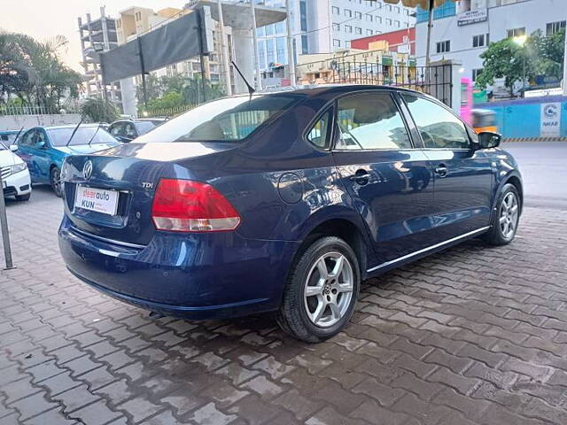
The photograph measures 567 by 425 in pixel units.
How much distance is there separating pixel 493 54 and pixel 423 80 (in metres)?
32.2

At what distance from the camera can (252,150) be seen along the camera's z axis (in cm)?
262

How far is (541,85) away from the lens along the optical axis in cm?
3897

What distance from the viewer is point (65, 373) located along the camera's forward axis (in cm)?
274

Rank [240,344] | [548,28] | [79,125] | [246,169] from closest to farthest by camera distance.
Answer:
[246,169] → [240,344] → [79,125] → [548,28]

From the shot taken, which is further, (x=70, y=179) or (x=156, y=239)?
(x=70, y=179)

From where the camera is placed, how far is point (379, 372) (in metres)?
2.56

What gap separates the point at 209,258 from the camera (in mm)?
2354

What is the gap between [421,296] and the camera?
3.61 meters

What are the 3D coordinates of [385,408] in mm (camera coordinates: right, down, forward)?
(494, 946, 2250)

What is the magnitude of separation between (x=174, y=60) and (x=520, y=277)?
817 cm

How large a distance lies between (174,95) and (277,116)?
59.4 m

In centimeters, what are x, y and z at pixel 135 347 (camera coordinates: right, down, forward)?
(-96, 87, 302)

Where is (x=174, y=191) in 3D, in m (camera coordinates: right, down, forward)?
(-0.55, -0.11, 2.37)

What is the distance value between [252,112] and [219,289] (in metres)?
1.27

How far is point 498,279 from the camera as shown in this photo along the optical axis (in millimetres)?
3889

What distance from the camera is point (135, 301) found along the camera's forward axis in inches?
102

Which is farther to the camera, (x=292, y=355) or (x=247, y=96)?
(x=247, y=96)

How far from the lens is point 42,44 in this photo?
24.5 m

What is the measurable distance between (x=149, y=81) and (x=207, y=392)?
71597mm

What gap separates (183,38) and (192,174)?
7577 millimetres

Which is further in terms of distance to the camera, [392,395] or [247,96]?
[247,96]

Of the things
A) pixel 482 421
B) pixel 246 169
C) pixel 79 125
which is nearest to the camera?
pixel 482 421
